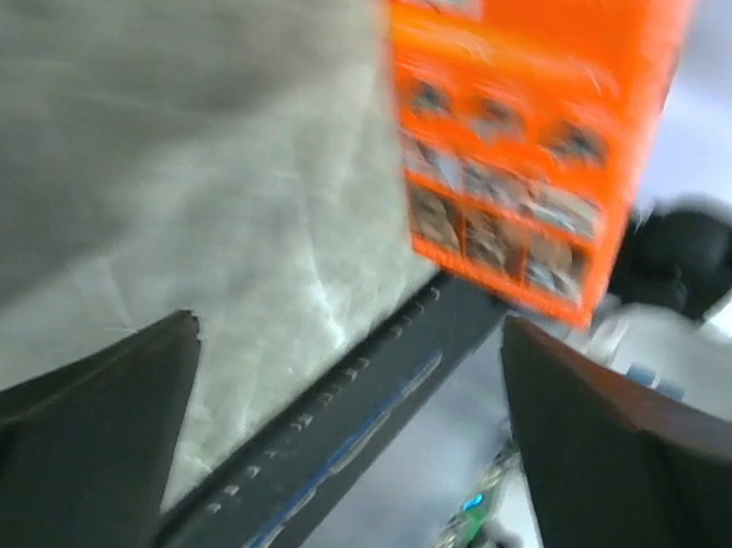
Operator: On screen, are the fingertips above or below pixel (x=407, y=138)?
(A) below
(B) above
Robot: (A) below
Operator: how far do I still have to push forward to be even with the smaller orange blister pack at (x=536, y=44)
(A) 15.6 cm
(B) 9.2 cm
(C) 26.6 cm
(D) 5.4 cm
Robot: (B) 9.2 cm
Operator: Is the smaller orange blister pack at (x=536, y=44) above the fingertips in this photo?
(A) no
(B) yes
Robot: (B) yes
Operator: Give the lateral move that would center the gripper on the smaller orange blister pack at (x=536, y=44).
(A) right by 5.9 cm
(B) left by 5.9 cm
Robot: (A) right by 5.9 cm
